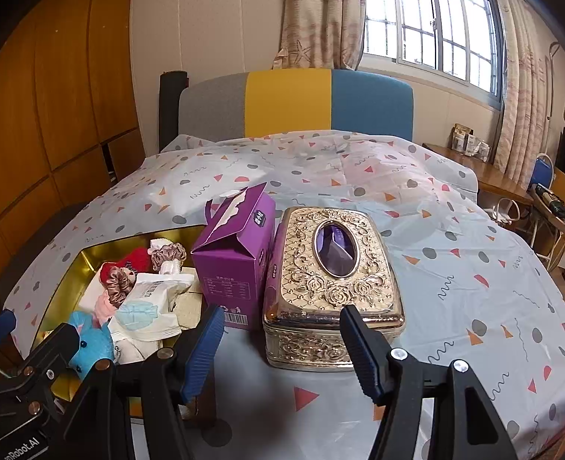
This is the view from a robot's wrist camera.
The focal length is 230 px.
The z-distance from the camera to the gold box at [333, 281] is 18.5 cm.
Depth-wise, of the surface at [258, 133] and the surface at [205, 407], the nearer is the surface at [205, 407].
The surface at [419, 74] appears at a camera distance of 92.6 cm.
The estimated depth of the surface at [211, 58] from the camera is 101.2 cm.
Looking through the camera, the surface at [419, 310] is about 26.7 cm away.
